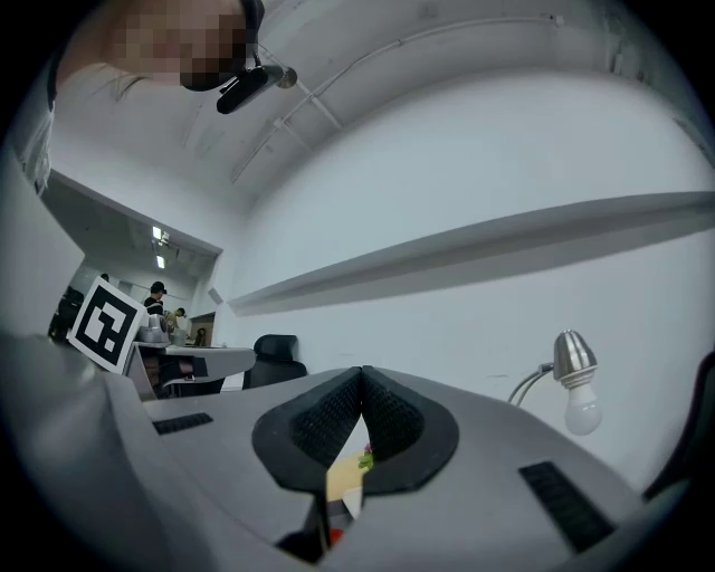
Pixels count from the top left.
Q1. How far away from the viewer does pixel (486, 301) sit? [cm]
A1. Approximately 54.2 centimetres.

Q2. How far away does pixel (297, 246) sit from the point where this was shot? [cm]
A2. Approximately 106.5 centimetres.

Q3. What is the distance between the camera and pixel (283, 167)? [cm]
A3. Approximately 185.1 centimetres.

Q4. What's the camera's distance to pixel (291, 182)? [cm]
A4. Approximately 160.8 centimetres.

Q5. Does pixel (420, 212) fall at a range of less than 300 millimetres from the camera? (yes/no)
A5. No.

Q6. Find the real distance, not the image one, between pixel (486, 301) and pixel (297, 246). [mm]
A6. Approximately 1071 millimetres.

